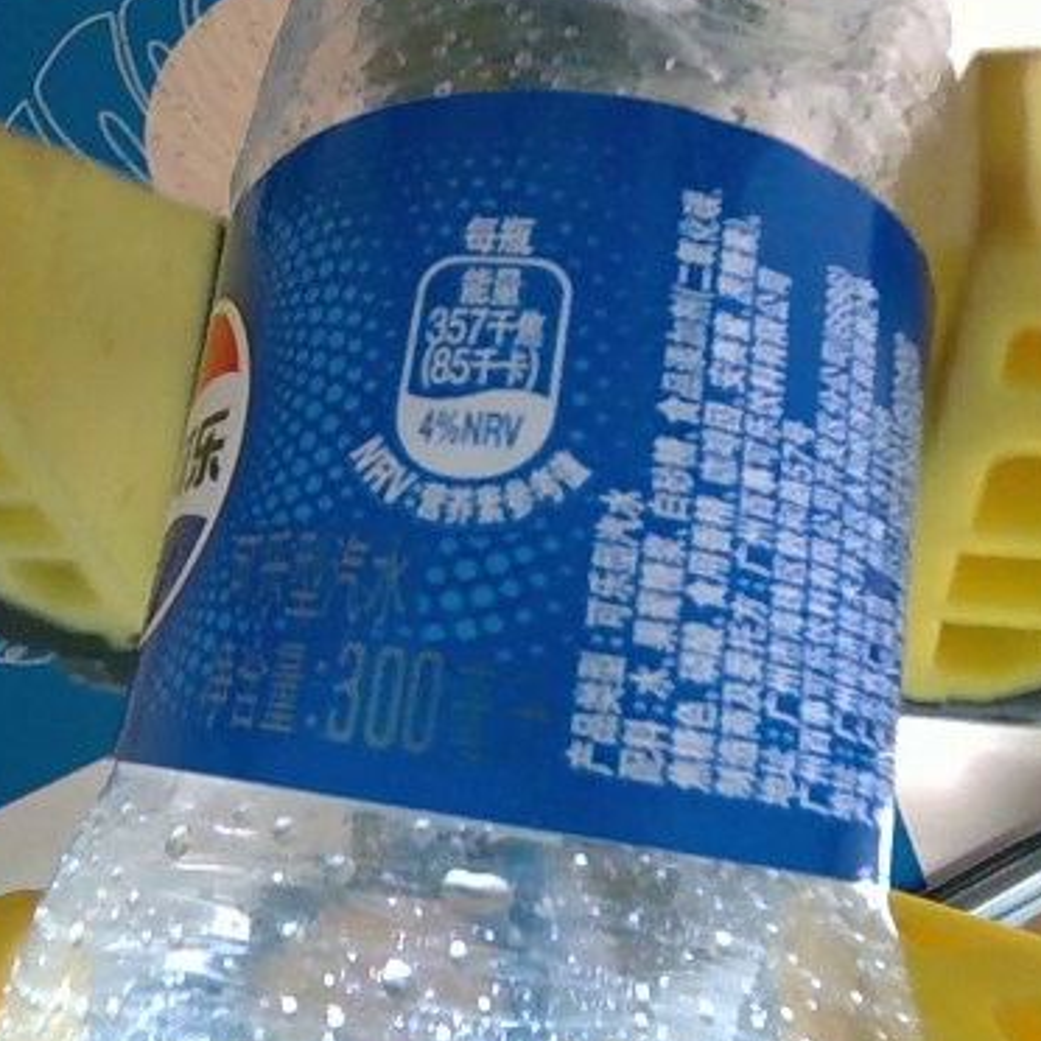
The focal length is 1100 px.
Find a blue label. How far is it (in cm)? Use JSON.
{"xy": [549, 468], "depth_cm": 6.9}
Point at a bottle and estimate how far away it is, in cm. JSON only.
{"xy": [468, 896], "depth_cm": 6.4}
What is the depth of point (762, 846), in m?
0.066
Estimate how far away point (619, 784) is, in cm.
6.5
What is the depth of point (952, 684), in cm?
10.6
